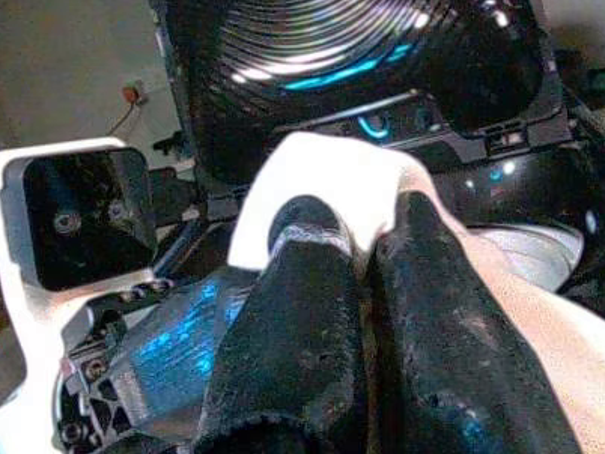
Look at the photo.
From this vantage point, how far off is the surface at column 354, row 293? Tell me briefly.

Looks like 2.9 inches.

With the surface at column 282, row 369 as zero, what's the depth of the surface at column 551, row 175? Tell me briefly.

Just about 24.1 inches.

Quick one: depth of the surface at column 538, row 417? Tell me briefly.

Around 2.4 inches.

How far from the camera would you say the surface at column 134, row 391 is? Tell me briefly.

Its depth is about 5.4 inches.

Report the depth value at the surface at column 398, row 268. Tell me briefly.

The surface at column 398, row 268 sits about 3.1 inches away.

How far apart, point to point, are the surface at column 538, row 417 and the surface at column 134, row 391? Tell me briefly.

Straight line: 3.9 inches.

